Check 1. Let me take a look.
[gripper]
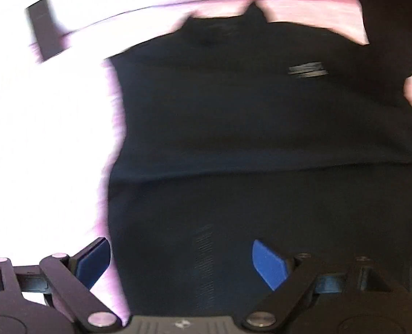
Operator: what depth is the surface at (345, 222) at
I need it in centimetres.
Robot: 27.7 cm.
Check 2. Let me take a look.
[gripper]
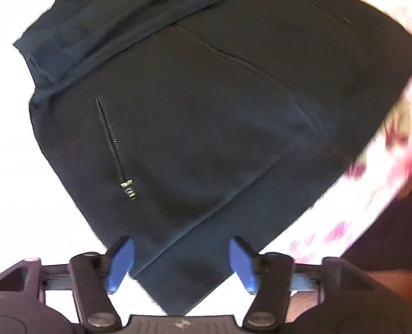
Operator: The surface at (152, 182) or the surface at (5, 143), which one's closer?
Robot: The surface at (152, 182).
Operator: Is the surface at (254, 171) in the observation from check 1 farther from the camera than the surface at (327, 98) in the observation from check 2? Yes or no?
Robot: Yes.
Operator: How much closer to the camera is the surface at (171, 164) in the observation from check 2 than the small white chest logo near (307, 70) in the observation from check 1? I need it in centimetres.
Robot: 13.1 cm.
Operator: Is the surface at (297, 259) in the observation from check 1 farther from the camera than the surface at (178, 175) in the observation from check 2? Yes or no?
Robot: No.
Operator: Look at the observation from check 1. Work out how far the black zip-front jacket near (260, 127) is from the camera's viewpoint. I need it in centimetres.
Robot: 34.4 cm.
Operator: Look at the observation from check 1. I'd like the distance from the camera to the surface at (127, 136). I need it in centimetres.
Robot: 33.6 cm.
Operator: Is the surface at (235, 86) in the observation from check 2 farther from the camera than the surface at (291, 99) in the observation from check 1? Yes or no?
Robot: No.
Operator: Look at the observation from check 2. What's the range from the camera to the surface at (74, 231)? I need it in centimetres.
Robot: 25.9 cm.
